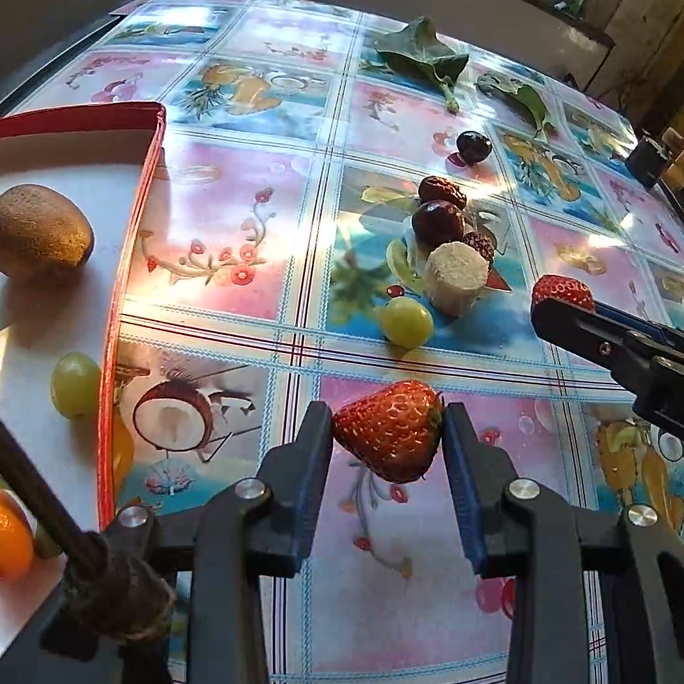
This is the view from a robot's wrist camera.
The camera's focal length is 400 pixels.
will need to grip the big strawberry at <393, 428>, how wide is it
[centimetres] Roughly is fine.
~3 centimetres.
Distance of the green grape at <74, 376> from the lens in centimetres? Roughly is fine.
~11 centimetres.
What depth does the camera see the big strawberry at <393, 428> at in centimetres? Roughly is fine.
~11 centimetres.
